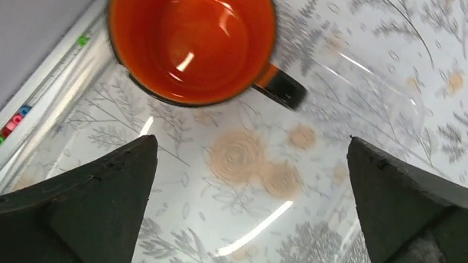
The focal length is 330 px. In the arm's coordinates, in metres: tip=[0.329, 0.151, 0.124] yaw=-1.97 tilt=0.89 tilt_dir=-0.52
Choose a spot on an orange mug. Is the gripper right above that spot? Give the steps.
Orange mug: pixel (193, 21)
Spot straight below the gripper: (230, 124)
Offset right in the picture ≈ -0.030 m
Offset up in the picture ≈ 0.079 m
Picture right, in the arm's axes = (cos(yaw), sin(yaw)) = (cos(-1.97), sin(-1.97)) = (-0.389, -0.921)
Picture up, in the arm's axes = (-sin(yaw), cos(yaw)) = (0.921, -0.389)
Move = offset right × picture right + offset up × picture up = -0.030 × (-0.389, -0.921) + 0.079 × (0.921, -0.389) = (0.084, -0.003) m
New position = tip + move = (0.329, 0.151) + (0.084, -0.003) = (0.413, 0.148) m
Distance to move = √(0.084² + (-0.003)²) = 0.084 m
Lined up (within 0.02 m)? 0.084 ≥ 0.02, so no
